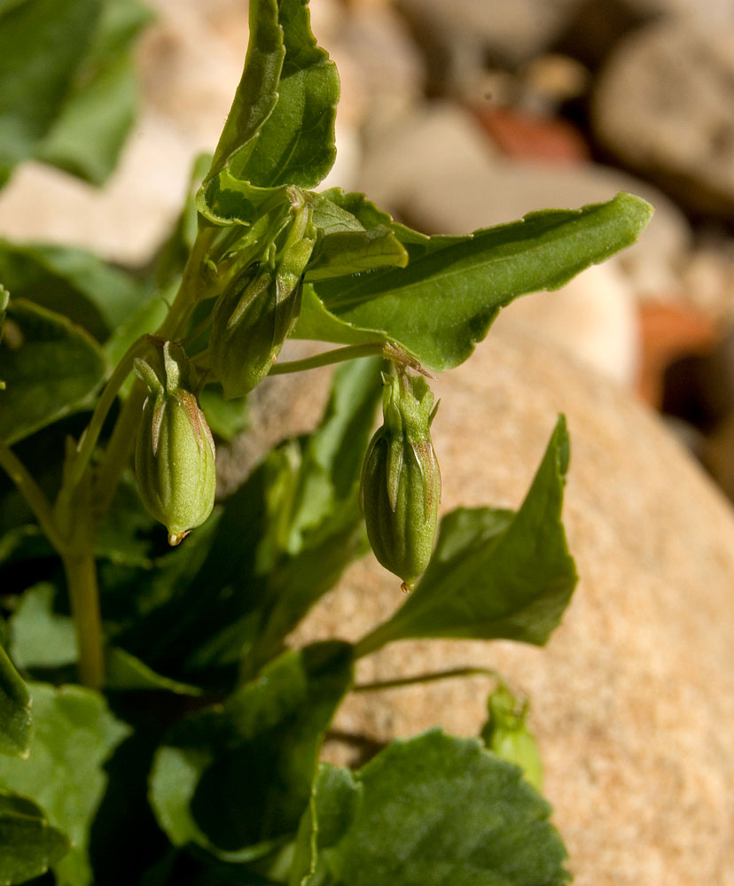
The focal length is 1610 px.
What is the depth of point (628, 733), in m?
0.14
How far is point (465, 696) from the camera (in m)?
0.14
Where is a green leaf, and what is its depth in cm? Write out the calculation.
Pixel: (478, 275)
Edge pixels: (334, 339), (651, 212)
Apparent size = sqrt((651 - 334)**2 + (339 - 212)**2) = 341 px
True size ~ 2.2 cm
Distance = focal length * true size / apparent size = 1610 * 2.2 / 341 = 10.4 cm
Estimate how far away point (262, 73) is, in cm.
9.3
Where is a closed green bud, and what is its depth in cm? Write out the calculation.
Pixel: (402, 480)
Edge pixels: (404, 374), (404, 588)
Apparent size = 588 - 374 = 214 px
True size ~ 1.2 cm
Distance = focal length * true size / apparent size = 1610 * 1.2 / 214 = 9.0 cm
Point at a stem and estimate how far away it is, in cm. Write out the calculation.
Pixel: (136, 394)
Edge pixels: (97, 514), (211, 227)
Apparent size = sqrt((211 - 97)**2 + (514 - 227)**2) = 309 px
True size ~ 2.0 cm
Distance = focal length * true size / apparent size = 1610 * 2.0 / 309 = 10.4 cm
